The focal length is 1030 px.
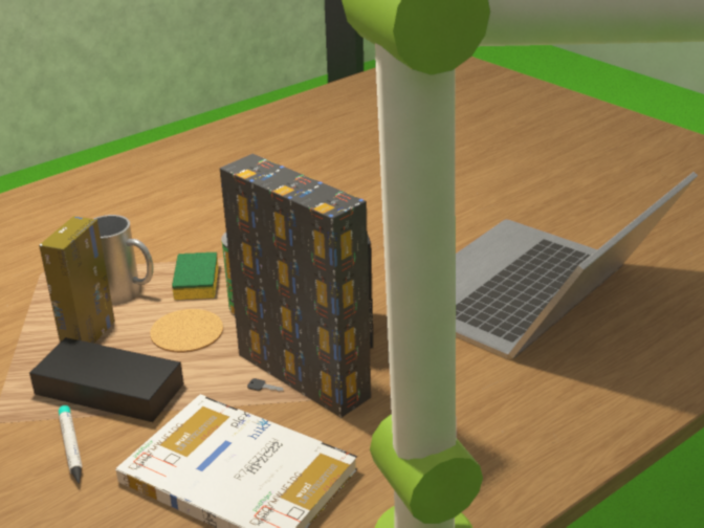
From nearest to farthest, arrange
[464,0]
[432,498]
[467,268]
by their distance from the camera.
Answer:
[464,0]
[432,498]
[467,268]

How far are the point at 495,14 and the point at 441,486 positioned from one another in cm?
44.3

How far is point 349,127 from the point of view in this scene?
2042mm

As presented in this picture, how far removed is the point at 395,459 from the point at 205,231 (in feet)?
2.61

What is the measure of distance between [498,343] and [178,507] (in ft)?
1.59

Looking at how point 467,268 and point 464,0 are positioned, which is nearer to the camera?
point 464,0

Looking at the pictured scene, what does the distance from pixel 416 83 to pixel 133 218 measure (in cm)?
105.6

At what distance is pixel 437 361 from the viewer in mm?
917

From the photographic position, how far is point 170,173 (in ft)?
6.20

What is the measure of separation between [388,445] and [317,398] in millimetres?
300

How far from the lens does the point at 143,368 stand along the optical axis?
1.32 meters

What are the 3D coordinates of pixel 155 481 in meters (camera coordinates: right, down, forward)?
(-0.222, 0.246, 1.161)

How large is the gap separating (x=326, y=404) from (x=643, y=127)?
102.0 centimetres

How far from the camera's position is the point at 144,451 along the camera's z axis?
120.6cm

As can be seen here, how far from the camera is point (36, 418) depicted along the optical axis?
1293 millimetres

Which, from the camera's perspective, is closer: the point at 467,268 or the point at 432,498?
the point at 432,498

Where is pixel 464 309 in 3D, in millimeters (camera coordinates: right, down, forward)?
(158, 64, 1457)

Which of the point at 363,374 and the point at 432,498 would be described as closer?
the point at 432,498

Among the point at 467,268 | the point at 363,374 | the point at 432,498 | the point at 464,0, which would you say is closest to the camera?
the point at 464,0

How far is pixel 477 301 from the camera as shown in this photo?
1475mm

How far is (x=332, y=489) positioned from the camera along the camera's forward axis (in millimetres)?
1159

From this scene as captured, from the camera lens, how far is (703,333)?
1.41 m

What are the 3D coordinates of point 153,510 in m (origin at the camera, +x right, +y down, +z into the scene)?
(-0.222, 0.277, 1.150)
